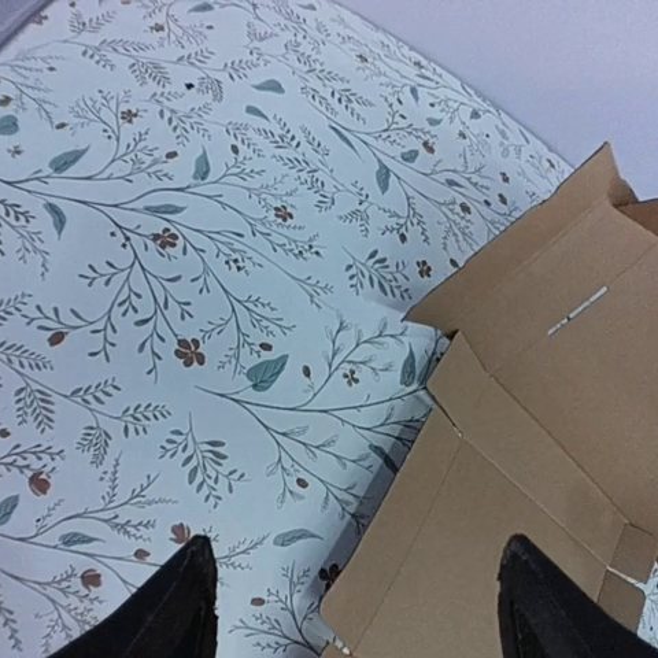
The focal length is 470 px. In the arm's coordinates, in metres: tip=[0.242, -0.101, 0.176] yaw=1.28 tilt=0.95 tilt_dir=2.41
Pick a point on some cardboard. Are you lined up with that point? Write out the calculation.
Cardboard: pixel (606, 380)
Spot straight below the gripper: (194, 522)
Gap right in the image ≈ 0.297 m
Gap up in the image ≈ 0.104 m
Image right, in the arm's axes = (cos(yaw), sin(yaw)) = (cos(1.28), sin(1.28)) = (0.287, 0.958)
Image up, in the arm's axes = (-sin(yaw), cos(yaw)) = (-0.958, 0.287)
Move = gap right × image right + gap up × image up = 0.297 × (0.287, 0.958) + 0.104 × (-0.958, 0.287) = (-0.014, 0.314) m
Goal = tip + move = (0.242, -0.101) + (-0.014, 0.314) = (0.228, 0.213) m
Distance to move = √((-0.014)² + 0.314²) = 0.314 m
Lined up (within 0.02 m)? 0.314 ≥ 0.02, so no
